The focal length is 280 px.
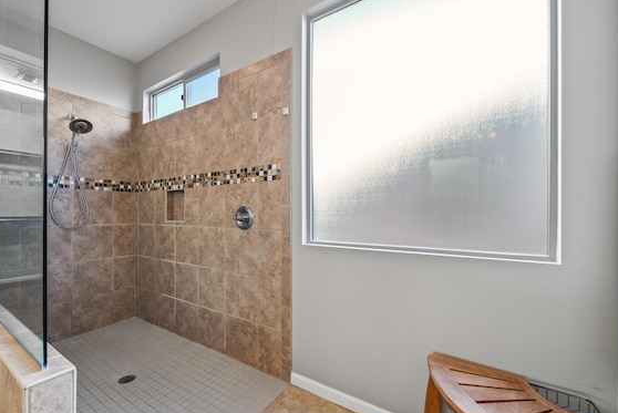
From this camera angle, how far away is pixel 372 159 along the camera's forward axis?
1612mm

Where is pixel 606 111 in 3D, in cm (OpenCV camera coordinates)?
(106, -34, 109)

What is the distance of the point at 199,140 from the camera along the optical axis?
231cm

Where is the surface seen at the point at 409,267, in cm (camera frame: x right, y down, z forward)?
(49, 31, 143)

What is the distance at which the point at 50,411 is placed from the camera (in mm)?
705

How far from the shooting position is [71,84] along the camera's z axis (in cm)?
239

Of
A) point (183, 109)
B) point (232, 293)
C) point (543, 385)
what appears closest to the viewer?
point (543, 385)

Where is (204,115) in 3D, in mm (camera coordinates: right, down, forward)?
(-867, -739, 2288)

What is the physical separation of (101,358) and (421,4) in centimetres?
311

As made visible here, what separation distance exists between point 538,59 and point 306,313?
66.2 inches

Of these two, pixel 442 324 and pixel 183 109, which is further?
pixel 183 109

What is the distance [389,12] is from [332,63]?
1.24ft

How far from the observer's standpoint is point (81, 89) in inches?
96.4

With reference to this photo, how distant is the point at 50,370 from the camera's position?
2.41 ft

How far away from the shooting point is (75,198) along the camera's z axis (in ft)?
7.89

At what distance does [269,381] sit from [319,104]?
183 centimetres

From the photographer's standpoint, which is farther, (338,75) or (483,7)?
(338,75)

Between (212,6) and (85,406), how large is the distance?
9.14ft

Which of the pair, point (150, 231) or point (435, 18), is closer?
point (435, 18)

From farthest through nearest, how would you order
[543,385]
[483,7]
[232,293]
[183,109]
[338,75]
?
[183,109] → [232,293] → [338,75] → [483,7] → [543,385]

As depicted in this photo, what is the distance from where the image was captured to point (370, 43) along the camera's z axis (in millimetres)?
1638

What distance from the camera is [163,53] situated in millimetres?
2655

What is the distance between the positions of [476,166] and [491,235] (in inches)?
12.4
